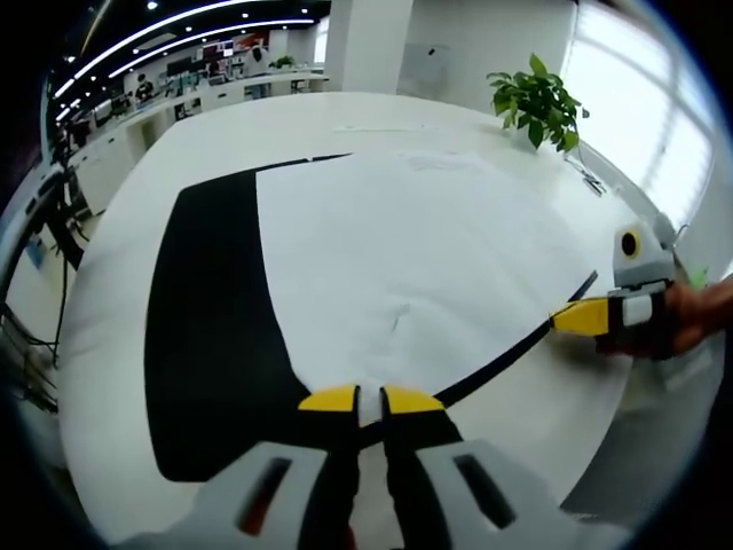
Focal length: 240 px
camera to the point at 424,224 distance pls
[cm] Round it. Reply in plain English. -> That's 22 cm.
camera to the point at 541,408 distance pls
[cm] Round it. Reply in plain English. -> That's 12 cm.
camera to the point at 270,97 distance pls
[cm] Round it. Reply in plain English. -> That's 68 cm.
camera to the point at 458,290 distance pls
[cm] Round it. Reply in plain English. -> That's 17 cm.
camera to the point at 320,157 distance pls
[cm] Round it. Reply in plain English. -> That's 31 cm.
